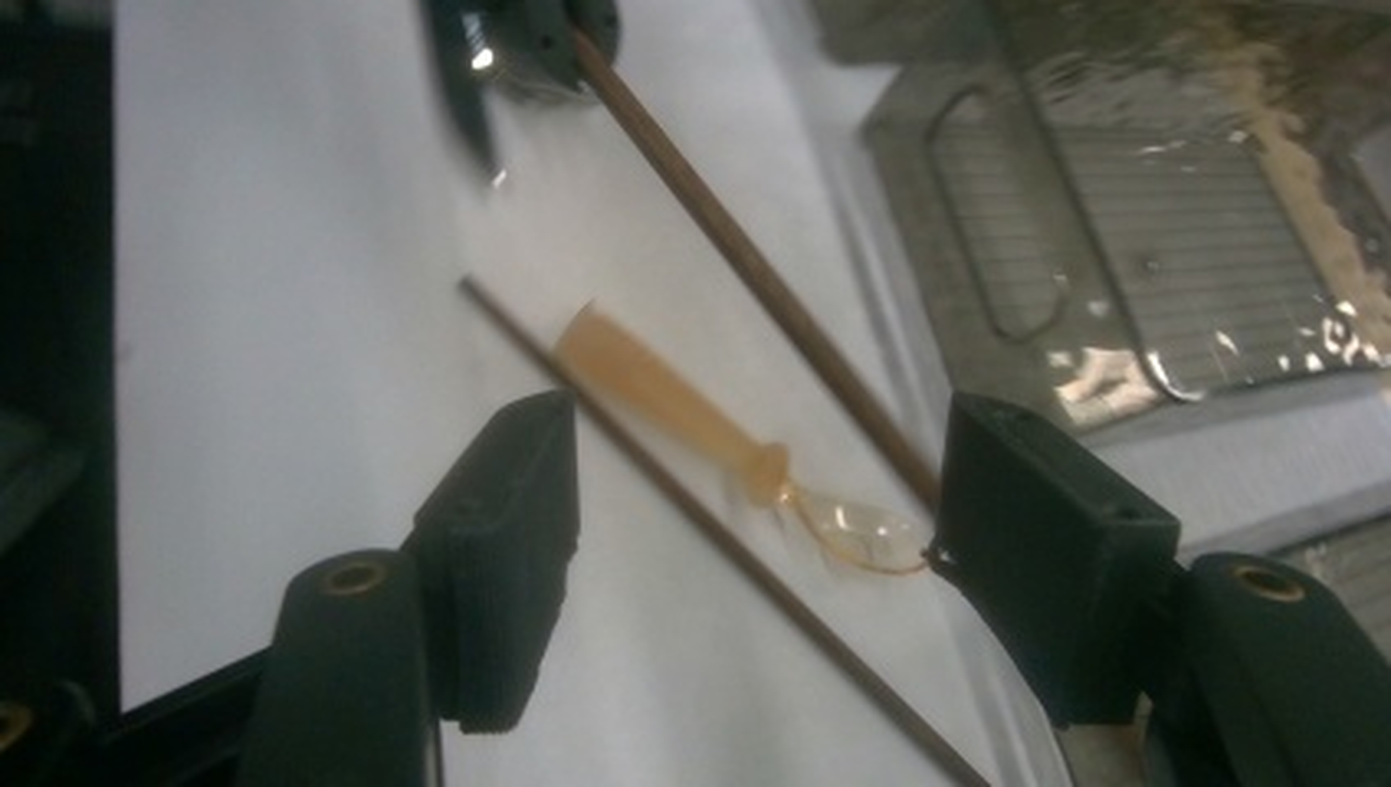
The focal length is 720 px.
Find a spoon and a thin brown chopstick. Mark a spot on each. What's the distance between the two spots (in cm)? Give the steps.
Spoon: at (867, 536), depth ≈ 22.9 cm
Thin brown chopstick: at (857, 670), depth ≈ 21.2 cm
Difference across the image ≈ 3.7 cm
Depth difference = 22.9 − 21.2 = 1.7 cm
Straight-line distance = √(difference across the image² + depth difference²) = √(3.7² + 1.7²) = 4.1 cm
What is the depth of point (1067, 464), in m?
0.078
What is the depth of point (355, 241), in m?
0.210
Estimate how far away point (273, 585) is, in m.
0.174
